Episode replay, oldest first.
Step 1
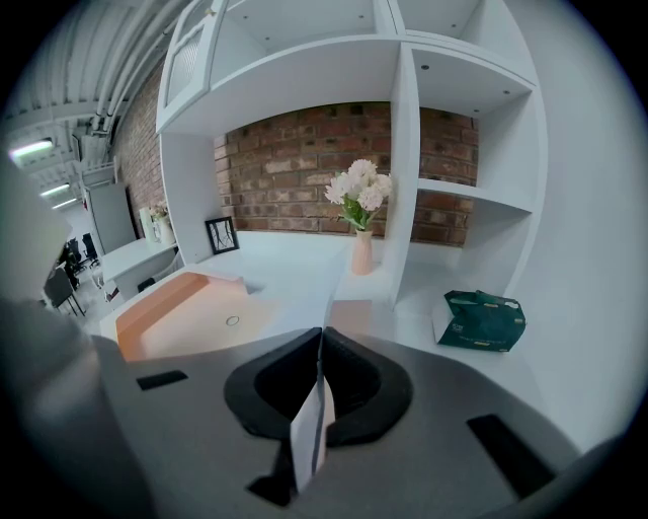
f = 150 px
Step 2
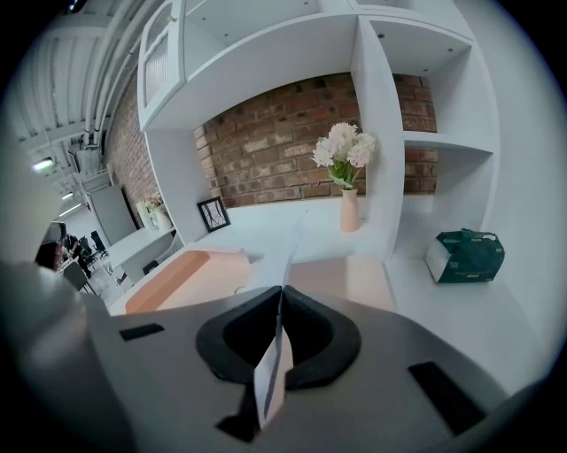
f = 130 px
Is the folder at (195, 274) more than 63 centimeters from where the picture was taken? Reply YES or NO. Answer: NO
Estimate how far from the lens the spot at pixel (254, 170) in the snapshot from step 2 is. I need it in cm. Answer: ~58.9 centimeters
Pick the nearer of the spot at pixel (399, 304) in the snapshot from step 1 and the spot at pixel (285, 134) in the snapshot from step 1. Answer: the spot at pixel (399, 304) in the snapshot from step 1
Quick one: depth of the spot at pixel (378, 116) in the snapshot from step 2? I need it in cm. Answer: ~19.9 centimeters
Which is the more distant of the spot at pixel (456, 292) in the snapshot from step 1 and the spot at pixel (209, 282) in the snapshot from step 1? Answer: the spot at pixel (209, 282) in the snapshot from step 1
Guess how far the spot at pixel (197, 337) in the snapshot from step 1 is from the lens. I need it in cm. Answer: ~23.1 centimeters
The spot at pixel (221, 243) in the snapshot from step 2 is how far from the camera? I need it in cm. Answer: ~49.5 centimeters
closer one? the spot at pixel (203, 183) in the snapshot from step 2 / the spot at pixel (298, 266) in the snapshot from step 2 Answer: the spot at pixel (298, 266) in the snapshot from step 2
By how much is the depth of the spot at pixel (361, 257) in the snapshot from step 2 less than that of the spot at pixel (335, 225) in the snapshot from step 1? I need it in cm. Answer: 30.4 centimeters
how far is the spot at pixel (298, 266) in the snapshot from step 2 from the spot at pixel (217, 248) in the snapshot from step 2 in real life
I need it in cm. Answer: ~22.1 centimeters
